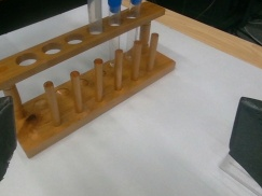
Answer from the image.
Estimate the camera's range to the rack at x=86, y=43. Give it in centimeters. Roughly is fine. Approx. 25 cm
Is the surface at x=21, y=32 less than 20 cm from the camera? No
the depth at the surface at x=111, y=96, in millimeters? Approx. 296 mm
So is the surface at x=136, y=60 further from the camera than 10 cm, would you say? Yes
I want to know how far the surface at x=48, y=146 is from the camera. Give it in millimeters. Approx. 252 mm
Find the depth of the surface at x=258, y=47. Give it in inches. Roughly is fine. Approx. 18 in
